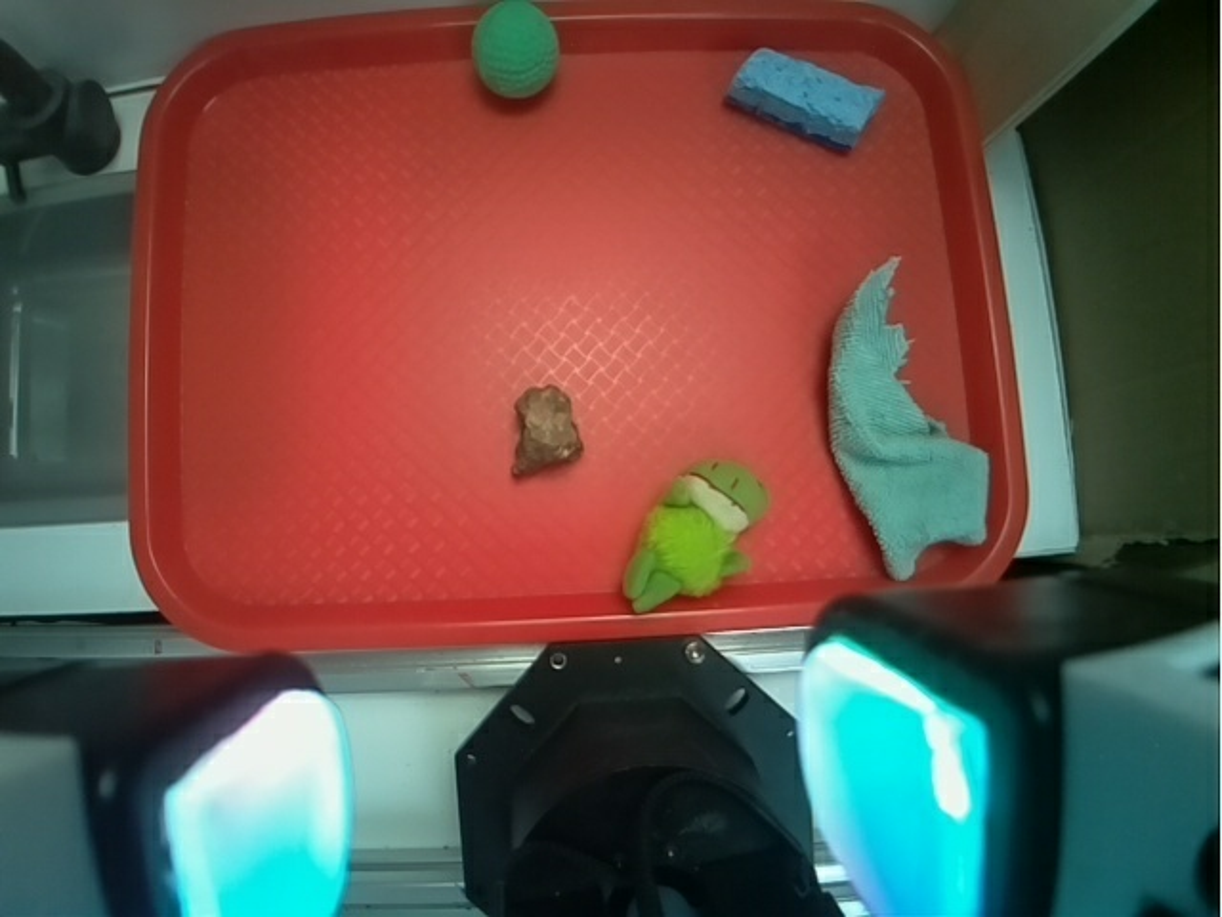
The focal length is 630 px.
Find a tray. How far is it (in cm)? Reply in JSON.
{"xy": [342, 285], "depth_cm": 29.4}
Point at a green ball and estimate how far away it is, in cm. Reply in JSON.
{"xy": [518, 48], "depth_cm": 27.6}
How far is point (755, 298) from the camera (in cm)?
29.6
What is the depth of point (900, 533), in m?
0.28
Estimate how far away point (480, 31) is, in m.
0.28
